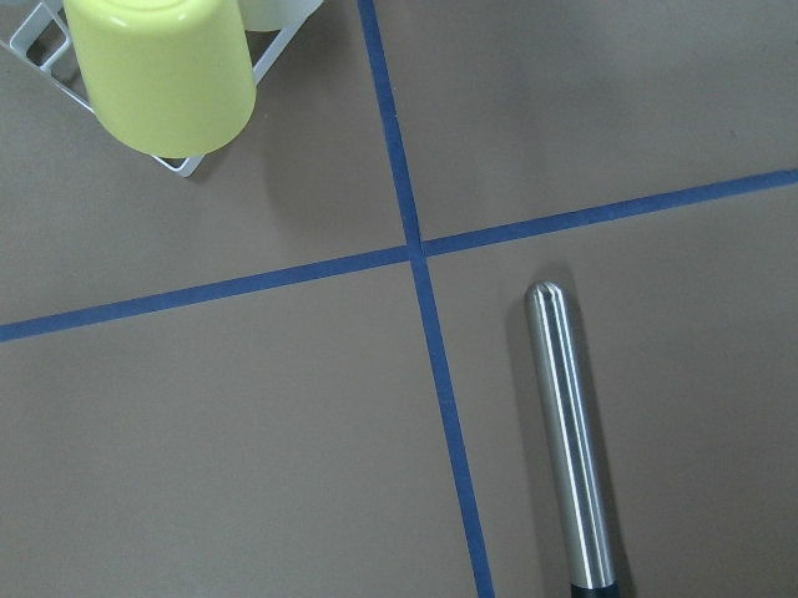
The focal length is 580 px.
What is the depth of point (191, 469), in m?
0.348
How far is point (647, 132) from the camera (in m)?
0.355
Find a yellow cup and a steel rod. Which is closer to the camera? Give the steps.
Yellow cup: at (161, 67), depth ≈ 22.3 cm
Steel rod: at (566, 437), depth ≈ 33.4 cm
Compare the depths: 22.3 < 33.4
Closer to the camera: yellow cup
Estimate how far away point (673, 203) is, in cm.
35.3
